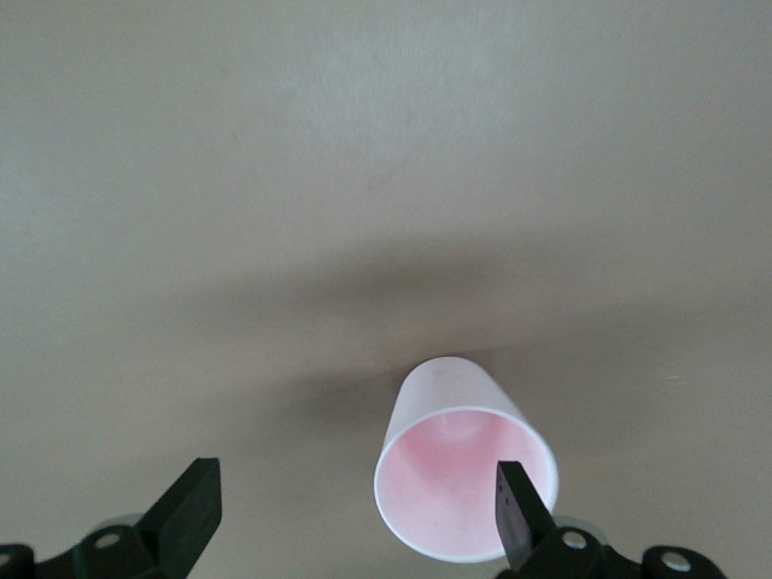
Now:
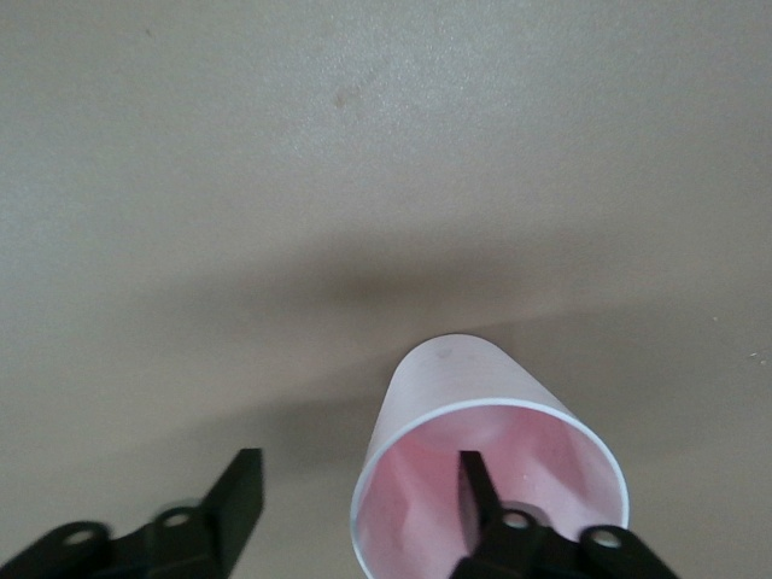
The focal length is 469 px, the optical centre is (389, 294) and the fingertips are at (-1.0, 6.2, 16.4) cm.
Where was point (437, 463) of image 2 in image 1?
[432, 450]
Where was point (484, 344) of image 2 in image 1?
[470, 365]
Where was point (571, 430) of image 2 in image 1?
[525, 432]
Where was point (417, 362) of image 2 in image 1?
[420, 378]
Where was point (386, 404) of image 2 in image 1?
[396, 408]
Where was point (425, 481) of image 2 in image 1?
[423, 463]
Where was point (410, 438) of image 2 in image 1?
[413, 432]
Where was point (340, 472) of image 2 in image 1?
[353, 443]
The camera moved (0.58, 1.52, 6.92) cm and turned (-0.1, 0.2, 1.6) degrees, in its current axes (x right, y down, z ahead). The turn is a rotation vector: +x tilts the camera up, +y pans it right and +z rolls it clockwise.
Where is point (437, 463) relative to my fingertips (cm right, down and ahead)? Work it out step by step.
In image 1: (432, 450)
Lens distortion: small, but there's too little parallax to triangulate reliably
Depth by eye ≈ 20.0 cm
Right of the camera = (x - centre x) * depth / focal length = (437 - 389) * 20.0 / 469 = 2.0 cm
Down from the camera = (y - centre y) * depth / focal length = (463 - 294) * 20.0 / 469 = 7.2 cm
Offset = (right, down, depth) - fingertips = (2.0, 7.2, 20.0) - (-1.0, 6.2, 16.4) = (3.0, 1.0, 3.6) cm
Between the fingers? no
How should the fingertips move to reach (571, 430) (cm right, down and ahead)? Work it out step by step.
In image 1: (525, 432)
Lens distortion: small
Corrected for the turn = (525, 432) rotated by (0.1, -0.2, -1.6) degrees = (527, 427)
Parallax in x = 527 - 571 = -44 px
Pixels from centre = 527 - 389 = 138 px
Depth = (focal length * move right - pixels from centre * move ahead) / parallax = (469 * 0.58 - 138 * 6.92) / (-44) = (272.02 - 954.96) / (-44) = -682.94 / (-44) = 15.5 cm
Right of the camera = (x - centre x) * depth / focal length = (571 - 389) * 15.5 / 469 = 6.0 cm
Down from the camera = (y - centre y) * depth / focal length = (430 - 294) * 15.5 / 469 = 4.5 cm
Offset = (right, down, depth) - fingertips = (6.0, 4.5, 15.5) - (-1.0, 6.2, 16.4) = (7.0, -1.7, -0.9) cm
Between the fingers? no
